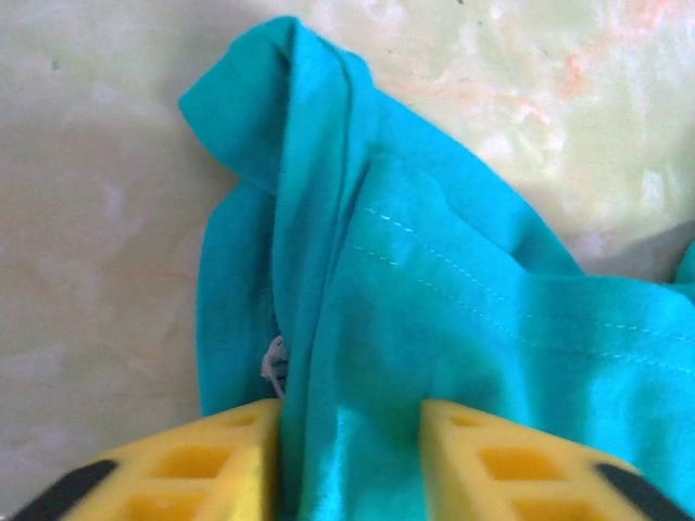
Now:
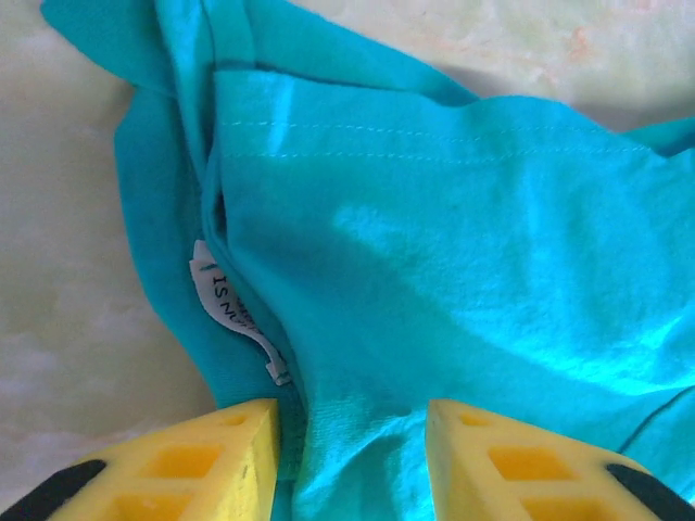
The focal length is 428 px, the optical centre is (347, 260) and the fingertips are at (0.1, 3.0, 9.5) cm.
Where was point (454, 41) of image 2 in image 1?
[426, 83]
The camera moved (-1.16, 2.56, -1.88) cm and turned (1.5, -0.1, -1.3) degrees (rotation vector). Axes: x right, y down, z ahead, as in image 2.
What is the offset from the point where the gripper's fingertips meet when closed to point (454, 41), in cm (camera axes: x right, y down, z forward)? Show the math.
In image 1: (426, 83)
Lens distortion: small
Corrected for the turn = (426, 83) rotated by (-1.5, 0.1, 1.3) degrees = (430, 98)
Parallax in y = 98 - 41 = 57 px
Pixels from centre = 98 - 260 = -162 px
Depth = (focal length × move down - pixels from centre × move ahead) / parallax = (428 × 2.56 - (-162) × (-1.88)) / 57 = (1095.68 - 304.56) / 57 = 791.12 / 57 = 13.9 cm
Right of the camera = (x - centre x) × depth / focal length = (454 - 347) × 13.9 / 428 = 3.5 cm
Down from the camera = (y - centre y) × depth / focal length = (41 - 260) × 13.9 / 428 = -7.1 cm
From the fingertips = (right, down, depth) - fingertips = (3.5, -7.1, 13.9) - (0.1, 3.0, 9.5) = (3.4, -10.1, 4.4) cm
Between the fingers? no
